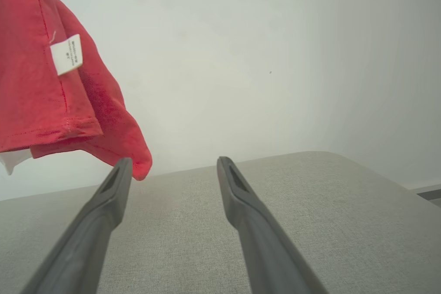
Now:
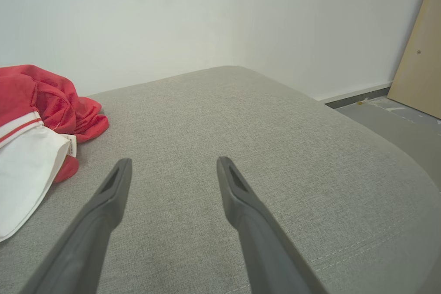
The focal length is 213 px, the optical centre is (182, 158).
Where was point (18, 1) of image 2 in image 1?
[132, 94]
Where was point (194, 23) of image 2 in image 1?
[279, 109]
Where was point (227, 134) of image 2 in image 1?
[349, 252]
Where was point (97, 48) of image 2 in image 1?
[187, 129]
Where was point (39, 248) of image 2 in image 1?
out of view
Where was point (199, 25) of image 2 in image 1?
[284, 111]
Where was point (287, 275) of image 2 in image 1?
on the gripper
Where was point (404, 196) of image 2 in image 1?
out of view
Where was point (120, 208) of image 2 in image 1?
on the gripper
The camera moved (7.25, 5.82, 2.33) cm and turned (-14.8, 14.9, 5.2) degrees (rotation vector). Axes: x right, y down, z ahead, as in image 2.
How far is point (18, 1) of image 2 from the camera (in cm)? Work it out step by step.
Same point in image 1: (132, 94)
Lens distortion: too large to triangulate
Estimated depth: about 50.1 cm
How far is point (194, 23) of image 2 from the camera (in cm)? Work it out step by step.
Same point in image 1: (279, 109)
Lens distortion: small
With the camera's turn undone = (279, 109) rotated by (14.8, -14.9, -5.2) degrees = (217, 46)
Shift in x = 217 - 194 = 23 px
Pixels from centre = 217 - 182 = 35 px
Depth = (focal length * move right - pixels from centre * move ahead) / shift = (213 * 7.25 - 35 * 2.33) / 23 = (1544.25 - 81.55) / 23 = 1462.7 / 23 = 63.6 cm
